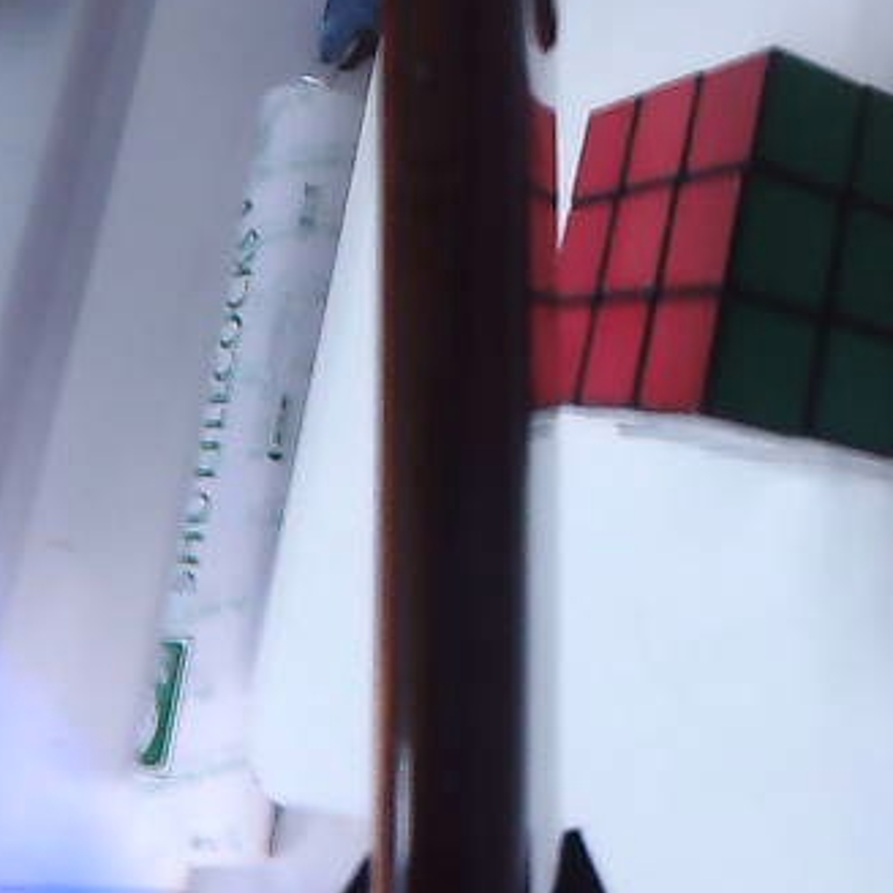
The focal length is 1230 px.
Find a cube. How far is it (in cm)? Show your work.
Location: (788, 249)
Edge pixels: (758, 425), (822, 69)
Span in the image = √((822 - 758)² + (425 - 69)²) = 362 px
Real span ≈ 5.5 cm
Depth = focal length · real span / span in the image = 1230 · 5.5 / 362 = 18.7 cm
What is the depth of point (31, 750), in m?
0.663
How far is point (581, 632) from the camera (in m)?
0.312
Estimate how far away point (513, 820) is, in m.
0.079
